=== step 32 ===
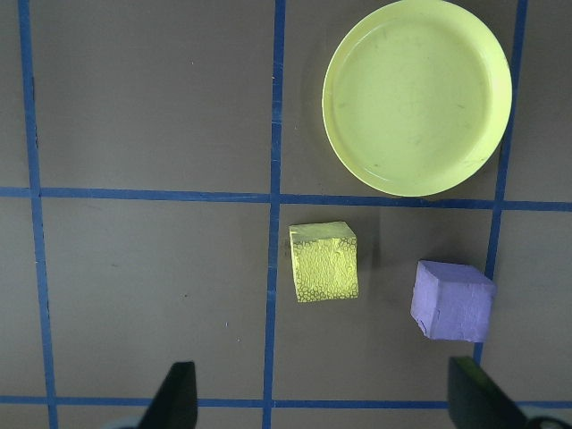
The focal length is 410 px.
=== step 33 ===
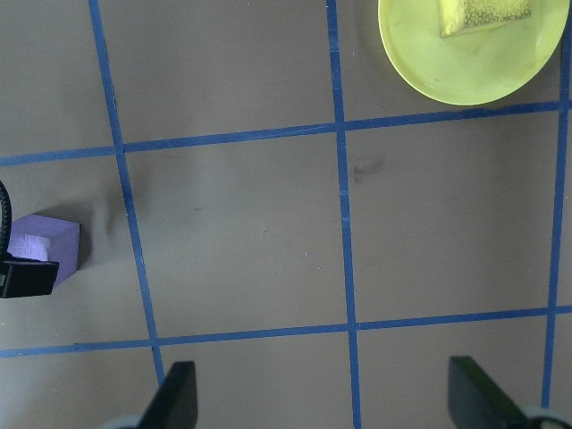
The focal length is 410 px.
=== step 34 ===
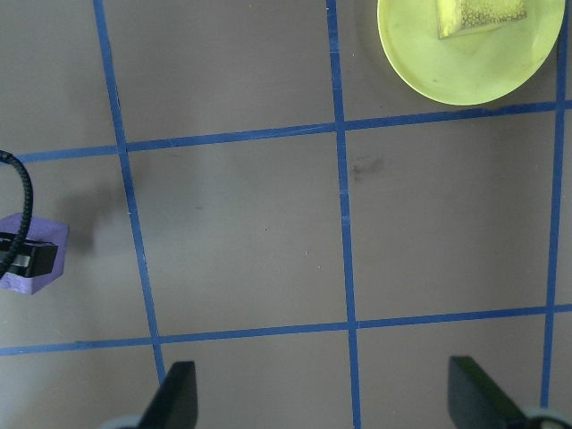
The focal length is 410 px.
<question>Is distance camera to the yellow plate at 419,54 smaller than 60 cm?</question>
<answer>yes</answer>
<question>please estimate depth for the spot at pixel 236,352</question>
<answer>~52.2 cm</answer>
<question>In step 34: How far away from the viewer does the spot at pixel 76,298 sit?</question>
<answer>~50.9 cm</answer>
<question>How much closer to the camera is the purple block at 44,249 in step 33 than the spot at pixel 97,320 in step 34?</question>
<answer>9.0 cm</answer>
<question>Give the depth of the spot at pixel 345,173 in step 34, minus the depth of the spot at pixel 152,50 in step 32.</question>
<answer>6.8 cm</answer>
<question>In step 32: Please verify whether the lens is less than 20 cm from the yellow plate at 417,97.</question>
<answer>no</answer>
